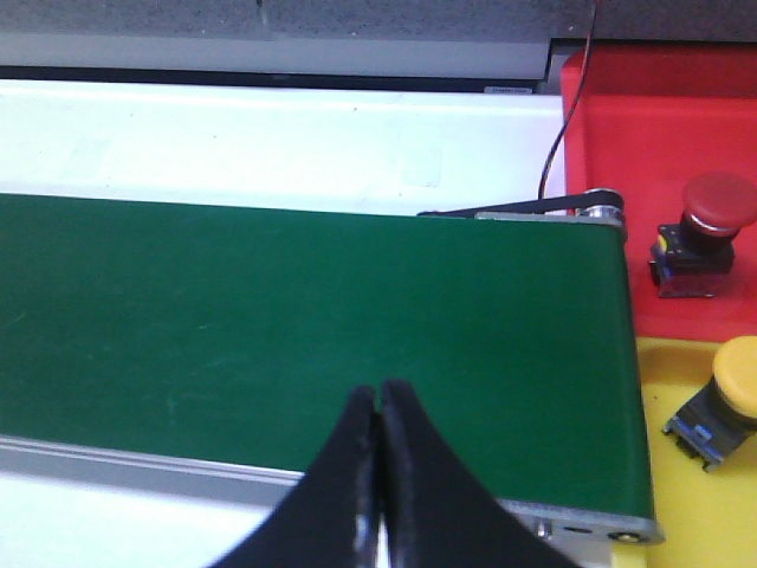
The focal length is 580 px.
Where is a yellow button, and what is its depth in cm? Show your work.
Pixel: (735, 367)
Edges: (735, 339), (735, 410)
Span in pixels = 410 - 339 = 71 px
Real span ~ 3.1 cm
Depth = focal length * real span / span in pixels = 580 * 3.1 / 71 = 25.3 cm
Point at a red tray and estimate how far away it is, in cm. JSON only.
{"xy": [666, 115], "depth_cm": 45.0}
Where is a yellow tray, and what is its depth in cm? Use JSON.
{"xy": [705, 509], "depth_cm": 29.1}
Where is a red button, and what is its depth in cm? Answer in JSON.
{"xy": [718, 198], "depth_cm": 30.4}
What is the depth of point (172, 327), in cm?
30.1
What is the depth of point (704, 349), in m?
0.310
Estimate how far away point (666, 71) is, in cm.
44.4
